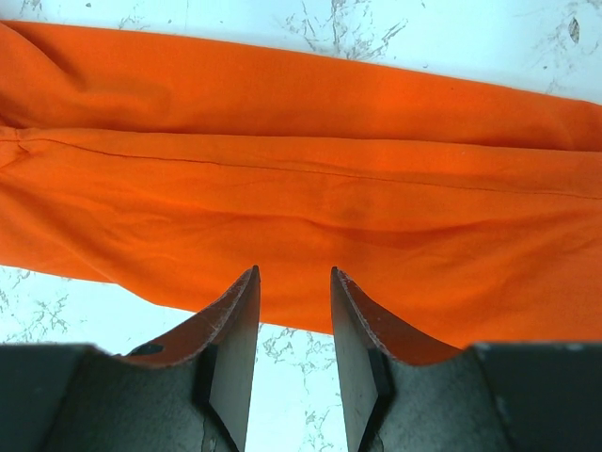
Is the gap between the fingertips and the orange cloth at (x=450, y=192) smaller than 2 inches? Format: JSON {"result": false}
